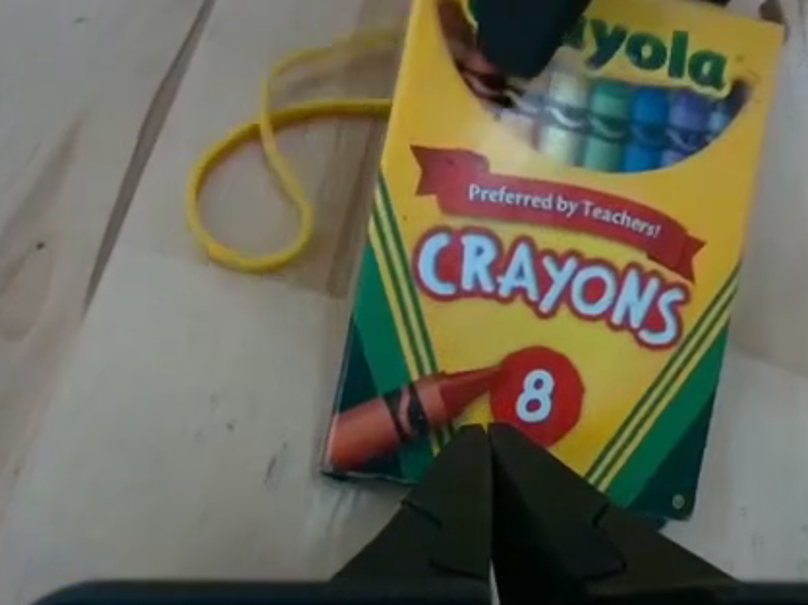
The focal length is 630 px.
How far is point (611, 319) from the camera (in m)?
0.107
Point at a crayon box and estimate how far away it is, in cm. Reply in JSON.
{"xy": [548, 281], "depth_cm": 10.5}
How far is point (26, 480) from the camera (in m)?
0.086
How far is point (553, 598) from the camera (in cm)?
6.7
